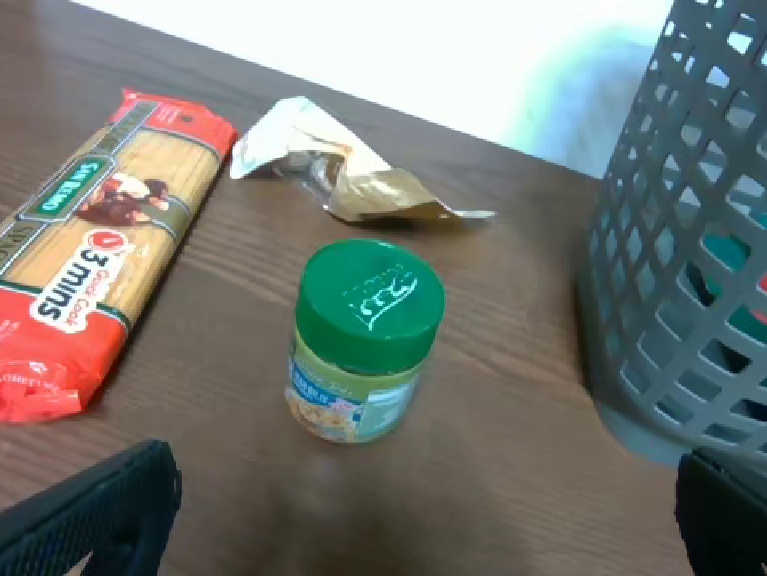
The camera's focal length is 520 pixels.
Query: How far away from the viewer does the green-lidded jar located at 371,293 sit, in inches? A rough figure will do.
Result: Roughly 9 in.
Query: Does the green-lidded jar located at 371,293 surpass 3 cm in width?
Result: yes
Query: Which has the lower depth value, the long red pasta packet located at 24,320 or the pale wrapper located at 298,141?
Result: The long red pasta packet is closer.
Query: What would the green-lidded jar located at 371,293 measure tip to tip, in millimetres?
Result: About 101 mm, I think.
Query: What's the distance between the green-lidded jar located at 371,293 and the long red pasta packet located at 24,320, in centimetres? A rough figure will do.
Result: Roughly 16 cm.
